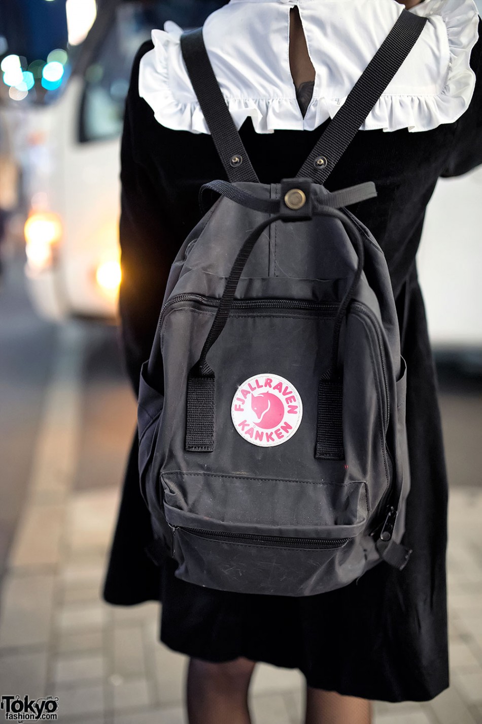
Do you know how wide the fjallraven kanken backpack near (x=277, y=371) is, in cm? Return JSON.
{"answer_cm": 24.0}
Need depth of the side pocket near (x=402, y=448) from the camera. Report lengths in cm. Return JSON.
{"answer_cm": 108.0}
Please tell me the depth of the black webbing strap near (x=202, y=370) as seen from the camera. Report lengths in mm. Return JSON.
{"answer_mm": 1027}
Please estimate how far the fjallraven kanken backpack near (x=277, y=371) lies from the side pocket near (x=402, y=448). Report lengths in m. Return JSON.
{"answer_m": 0.154}
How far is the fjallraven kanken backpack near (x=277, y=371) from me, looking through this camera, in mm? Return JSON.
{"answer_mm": 1027}
